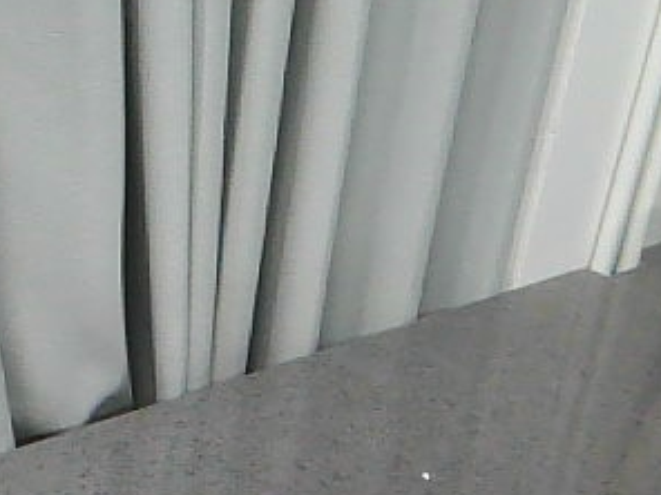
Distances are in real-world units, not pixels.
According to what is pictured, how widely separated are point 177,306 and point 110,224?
3.16 inches

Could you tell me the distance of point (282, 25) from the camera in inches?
28.26

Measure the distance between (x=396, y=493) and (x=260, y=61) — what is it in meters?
0.290

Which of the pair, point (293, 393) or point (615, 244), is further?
point (615, 244)

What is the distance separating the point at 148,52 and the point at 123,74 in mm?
24

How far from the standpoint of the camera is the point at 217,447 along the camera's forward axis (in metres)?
0.701

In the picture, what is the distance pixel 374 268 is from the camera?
87.5 centimetres

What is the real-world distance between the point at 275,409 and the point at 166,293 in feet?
0.363

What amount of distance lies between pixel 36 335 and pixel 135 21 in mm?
206

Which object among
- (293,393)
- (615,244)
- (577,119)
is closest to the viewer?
(293,393)

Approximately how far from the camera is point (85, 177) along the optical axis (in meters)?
0.664

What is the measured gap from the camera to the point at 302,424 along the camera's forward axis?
739 mm

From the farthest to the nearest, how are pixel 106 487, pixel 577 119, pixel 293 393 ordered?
pixel 577 119 → pixel 293 393 → pixel 106 487

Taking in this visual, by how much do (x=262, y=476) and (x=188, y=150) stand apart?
0.209m

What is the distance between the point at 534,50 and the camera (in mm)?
903

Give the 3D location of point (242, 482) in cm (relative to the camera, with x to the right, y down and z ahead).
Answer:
(-5.4, 14.4, 67.0)

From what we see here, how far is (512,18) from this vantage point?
874 mm

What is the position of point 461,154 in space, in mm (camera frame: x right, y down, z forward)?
(107, -75, 900)

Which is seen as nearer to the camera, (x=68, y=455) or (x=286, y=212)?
(x=68, y=455)

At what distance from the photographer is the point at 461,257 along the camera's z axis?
94.8cm

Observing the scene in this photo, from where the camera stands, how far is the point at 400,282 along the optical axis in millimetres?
893

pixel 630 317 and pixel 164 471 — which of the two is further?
pixel 630 317

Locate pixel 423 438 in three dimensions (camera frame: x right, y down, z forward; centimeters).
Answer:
(6.3, 13.0, 74.6)
